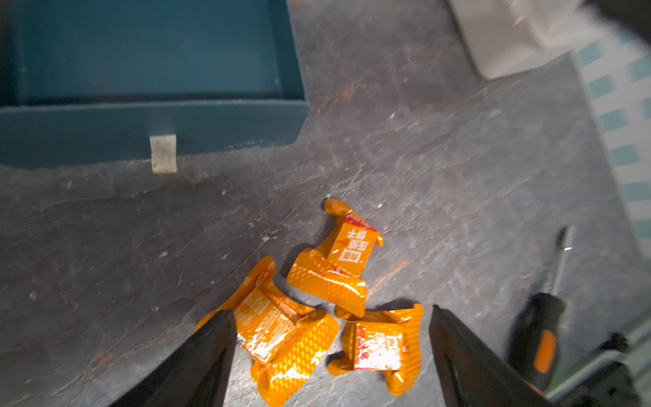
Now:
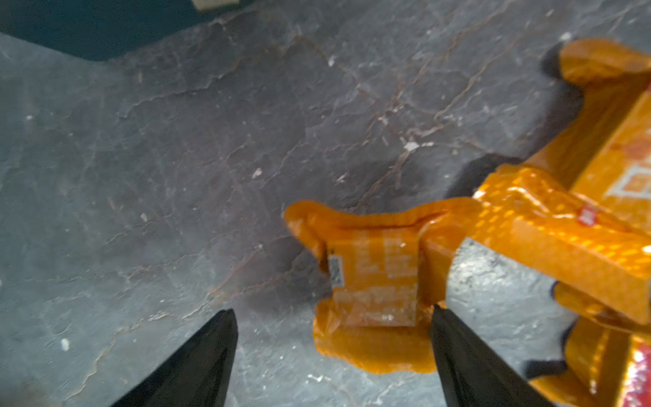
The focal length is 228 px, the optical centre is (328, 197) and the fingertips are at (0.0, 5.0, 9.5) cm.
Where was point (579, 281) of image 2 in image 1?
[341, 303]
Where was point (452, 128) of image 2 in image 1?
[286, 230]
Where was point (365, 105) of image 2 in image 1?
[242, 216]
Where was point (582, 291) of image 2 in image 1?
[343, 308]
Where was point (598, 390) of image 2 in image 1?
[352, 357]
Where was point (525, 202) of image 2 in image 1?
[314, 265]
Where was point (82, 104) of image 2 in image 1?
out of view
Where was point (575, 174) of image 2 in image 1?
[328, 252]
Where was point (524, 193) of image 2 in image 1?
[313, 261]
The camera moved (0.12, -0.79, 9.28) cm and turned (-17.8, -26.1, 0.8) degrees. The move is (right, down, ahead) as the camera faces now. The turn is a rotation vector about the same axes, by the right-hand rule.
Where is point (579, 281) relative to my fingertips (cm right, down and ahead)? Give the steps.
In image 1: (341, 303)
Lens distortion: small
Without the rotation = (341, 303) rotated by (17.8, 26.1, -0.8) degrees = (451, 232)
Disparity in x = 451 - 579 = -128 px
Pixels from centre = 451 - 328 = 123 px
Depth = (focal length · move right - pixels from centre · move ahead) / disparity = (228 · 0.12 - 123 · 9.28) / (-128) = (27.36 - 1141.44) / (-128) = -1114.08 / (-128) = 8.7 cm
Right of the camera ≈ 9.6 cm
Down from the camera ≈ 3.0 cm
From the fingertips = (right, down, depth) - fingertips = (9.6, 3.0, 8.7) - (0.0, 5.0, 9.5) = (9.6, -2.0, -0.8) cm
Would the fingertips close on that exact spot? no
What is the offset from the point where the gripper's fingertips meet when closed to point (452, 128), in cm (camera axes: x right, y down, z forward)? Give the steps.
In image 1: (286, 230)
Lens distortion: small
Without the rotation = (286, 230) rotated by (17.8, 26.1, -0.8) degrees = (393, 157)
Disparity in x = 393 - 452 = -59 px
Pixels from centre = 393 - 328 = 65 px
Depth = (focal length · move right - pixels from centre · move ahead) / disparity = (228 · 0.12 - 65 · 9.28) / (-59) = (27.36 - 603.2) / (-59) = -575.84 / (-59) = 9.8 cm
Right of the camera ≈ 5.3 cm
Down from the camera ≈ -2.8 cm
From the fingertips = (right, down, depth) - fingertips = (5.3, -2.8, 9.8) - (0.0, 5.0, 9.5) = (5.3, -7.8, 0.3) cm
Would the fingertips close on that exact spot? no
